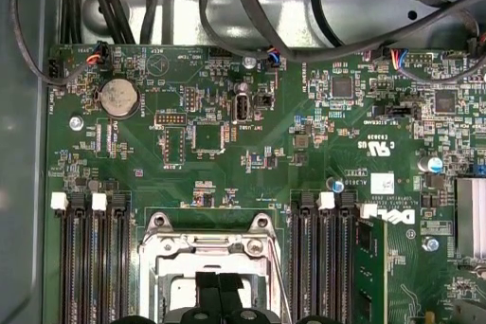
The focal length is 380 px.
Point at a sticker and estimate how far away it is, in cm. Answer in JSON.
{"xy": [382, 181], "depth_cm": 20.5}
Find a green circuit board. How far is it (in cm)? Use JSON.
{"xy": [346, 121], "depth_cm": 20.7}
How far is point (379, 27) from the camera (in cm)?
22.3
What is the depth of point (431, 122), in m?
0.207
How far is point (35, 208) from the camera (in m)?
0.197
